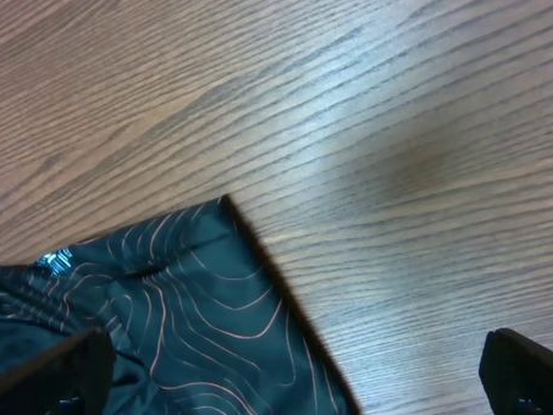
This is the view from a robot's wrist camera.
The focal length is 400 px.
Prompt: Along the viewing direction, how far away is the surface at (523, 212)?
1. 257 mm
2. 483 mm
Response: 1. 257 mm

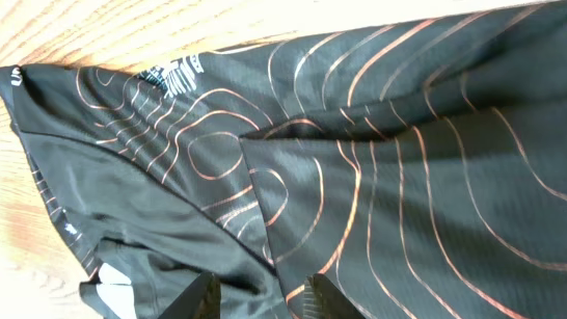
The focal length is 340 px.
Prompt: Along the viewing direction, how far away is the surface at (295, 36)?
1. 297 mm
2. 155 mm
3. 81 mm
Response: 2. 155 mm

